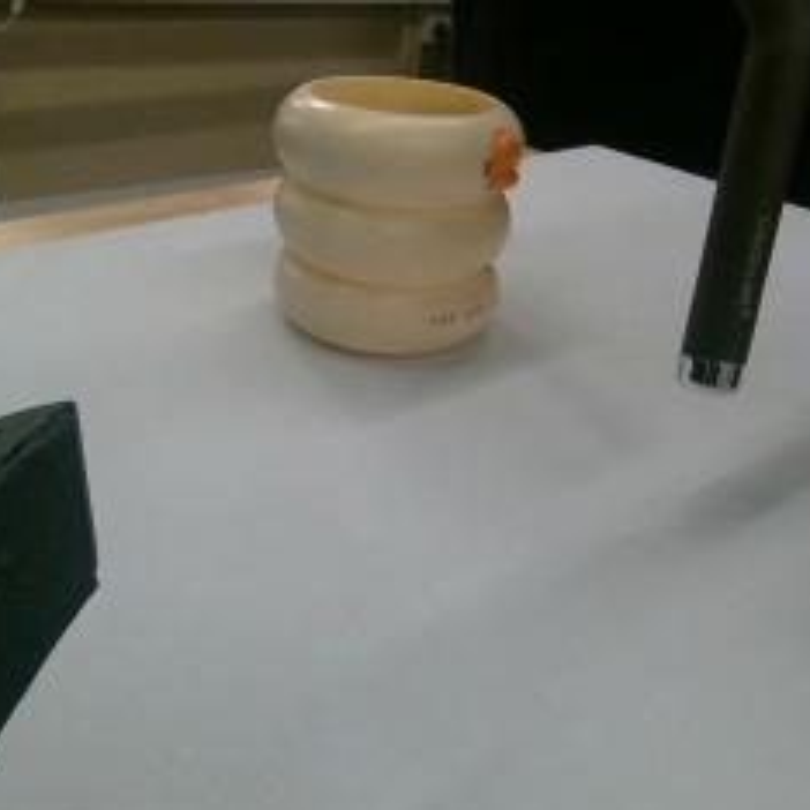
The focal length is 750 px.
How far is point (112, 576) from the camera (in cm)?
21.3
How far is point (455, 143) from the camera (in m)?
0.28
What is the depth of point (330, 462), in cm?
26.4
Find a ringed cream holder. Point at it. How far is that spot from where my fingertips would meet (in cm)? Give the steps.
Where the fingertips would meet: at (444, 466), depth ~ 11.4 cm
Ringed cream holder: at (399, 147), depth ~ 27.5 cm
Ahead = object depth - fingertip depth = 27.5 - 11.4 = 16.1 cm
Right of the fingertips ~ -0.3 cm
Down from the fingertips ~ -10.6 cm
Straight-line distance = sqrt(ahead**2 + right**2 + down**2) = sqrt(16.1**2 + (-0.3)**2 + (-10.6)**2) = 19.3 cm
